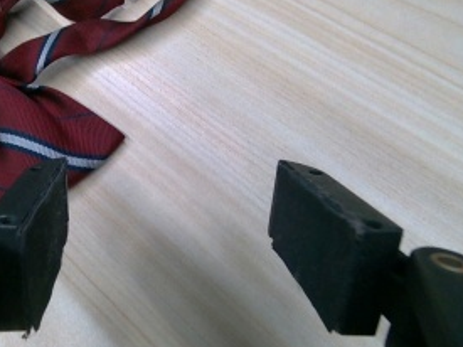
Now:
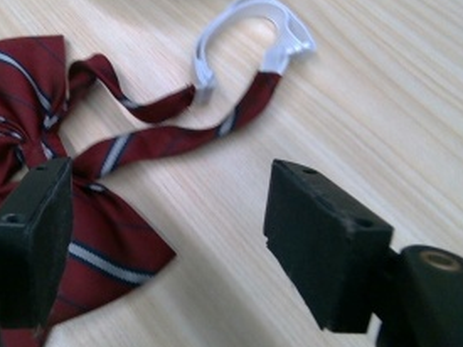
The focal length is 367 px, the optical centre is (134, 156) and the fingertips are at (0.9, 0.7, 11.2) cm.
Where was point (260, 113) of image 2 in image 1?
out of view
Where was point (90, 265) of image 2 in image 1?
[35, 154]
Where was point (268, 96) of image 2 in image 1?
out of view
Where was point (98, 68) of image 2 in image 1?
out of view
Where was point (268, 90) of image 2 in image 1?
out of view
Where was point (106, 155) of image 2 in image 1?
[39, 55]
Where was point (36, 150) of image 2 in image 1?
out of view
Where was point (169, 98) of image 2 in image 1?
out of view
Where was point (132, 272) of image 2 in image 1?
[81, 158]
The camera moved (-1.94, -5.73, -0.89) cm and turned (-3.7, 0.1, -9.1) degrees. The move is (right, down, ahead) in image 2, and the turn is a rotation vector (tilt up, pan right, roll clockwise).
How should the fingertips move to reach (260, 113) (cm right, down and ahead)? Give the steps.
In image 1: out of view, so can't triangulate
Depth: about 16.3 cm
Right of the camera = (x - centre x) * depth / focal length = (260 - 134) * 16.3 / 367 = 5.6 cm
Down from the camera = (y - centre y) * depth / focal length = (113 - 156) * 16.3 / 367 = -1.9 cm
From the fingertips = (right, down, depth) - fingertips = (5.6, -1.9, 16.3) - (0.9, 0.7, 11.2) = (4.7, -2.6, 5.1) cm
Between the fingers? no
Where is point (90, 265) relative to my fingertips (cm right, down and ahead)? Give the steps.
In image 1: (35, 154)
Lens distortion: small
Without the rotation = (35, 154) rotated by (3.7, -0.1, 9.1) degrees = (37, 115)
Disparity in y = 115 - 265 = -150 px
Pixels from centre = 115 - 156 = -41 px
Depth = (focal length * move down - pixels from centre * move ahead) / disparity = (367 * (-5.73) - (-41) * (-0.89)) / (-150) = (-2102.91 - 36.49) / (-150) = -2139.4 / (-150) = 14.3 cm
Right of the camera = (x - centre x) * depth / focal length = (90 - 134) * 14.3 / 367 = -1.7 cm
Down from the camera = (y - centre y) * depth / focal length = (265 - 156) * 14.3 / 367 = 4.2 cm
From the fingertips = (right, down, depth) - fingertips = (-1.7, 4.2, 14.3) - (0.9, 0.7, 11.2) = (-2.6, 3.5, 3.1) cm
Between the fingers? no
